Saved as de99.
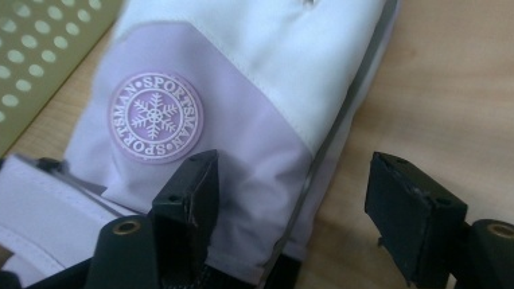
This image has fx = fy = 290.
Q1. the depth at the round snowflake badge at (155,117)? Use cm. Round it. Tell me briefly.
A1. I'd estimate 10 cm.

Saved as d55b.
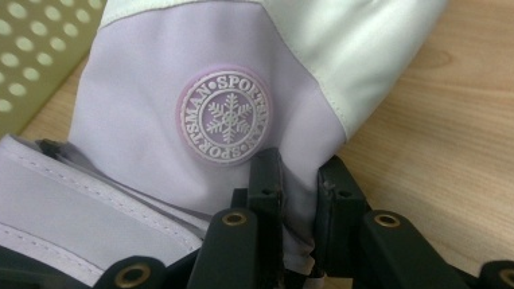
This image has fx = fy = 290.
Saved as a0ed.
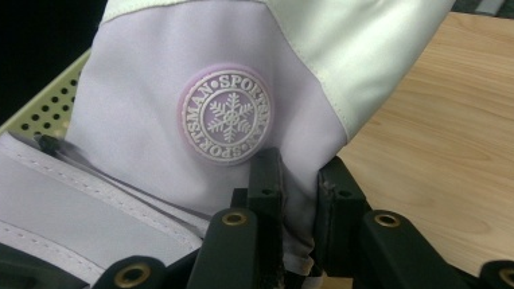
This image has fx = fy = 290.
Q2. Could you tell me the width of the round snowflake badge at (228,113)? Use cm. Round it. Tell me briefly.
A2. I'd put it at 3 cm.

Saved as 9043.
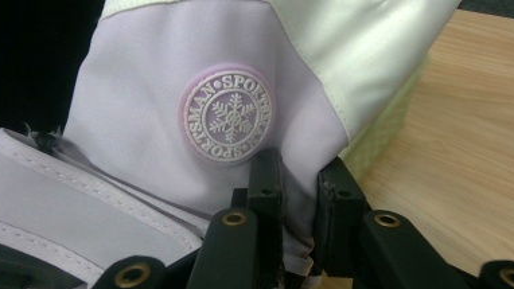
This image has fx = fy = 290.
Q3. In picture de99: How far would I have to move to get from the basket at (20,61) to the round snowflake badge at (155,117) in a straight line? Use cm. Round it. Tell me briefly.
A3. 21 cm

